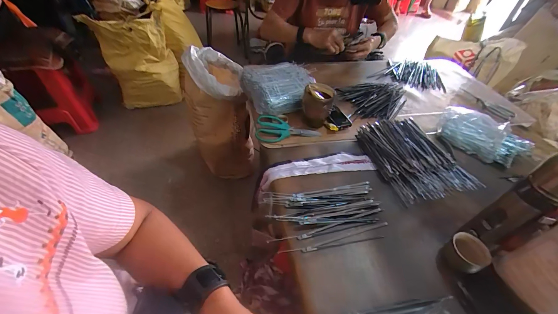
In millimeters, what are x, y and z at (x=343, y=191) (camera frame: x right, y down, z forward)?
(148, 79, 558)

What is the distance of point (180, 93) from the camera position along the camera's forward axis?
5.369 ft

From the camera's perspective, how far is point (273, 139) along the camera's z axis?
2.225 ft

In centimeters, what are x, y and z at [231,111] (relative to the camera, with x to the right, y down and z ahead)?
(-20.5, -19.5, 105.6)

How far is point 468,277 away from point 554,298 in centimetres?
10.5

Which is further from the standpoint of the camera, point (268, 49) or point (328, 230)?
point (268, 49)

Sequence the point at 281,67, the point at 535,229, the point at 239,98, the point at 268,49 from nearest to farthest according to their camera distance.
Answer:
the point at 535,229 < the point at 281,67 < the point at 239,98 < the point at 268,49

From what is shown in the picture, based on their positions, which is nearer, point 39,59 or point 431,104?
point 431,104

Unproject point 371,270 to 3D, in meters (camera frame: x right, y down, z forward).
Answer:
(0.169, 0.208, 0.448)

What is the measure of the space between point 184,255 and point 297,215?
0.26 m

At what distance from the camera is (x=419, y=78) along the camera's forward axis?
100.1 centimetres

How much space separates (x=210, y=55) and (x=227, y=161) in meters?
0.51

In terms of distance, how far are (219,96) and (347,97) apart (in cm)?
51.3

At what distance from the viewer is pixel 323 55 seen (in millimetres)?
1134

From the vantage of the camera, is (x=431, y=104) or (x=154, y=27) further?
(x=154, y=27)

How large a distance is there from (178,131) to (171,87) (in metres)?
0.29

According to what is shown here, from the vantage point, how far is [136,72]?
1424 millimetres

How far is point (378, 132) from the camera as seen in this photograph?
69.1cm

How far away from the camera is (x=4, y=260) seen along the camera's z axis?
16.2 centimetres

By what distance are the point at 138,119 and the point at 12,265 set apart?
5.501 ft

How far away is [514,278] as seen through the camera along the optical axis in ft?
1.39

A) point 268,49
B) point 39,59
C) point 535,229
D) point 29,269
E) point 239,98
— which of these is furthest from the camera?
point 268,49

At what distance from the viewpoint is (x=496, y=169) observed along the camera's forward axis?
64.9 centimetres
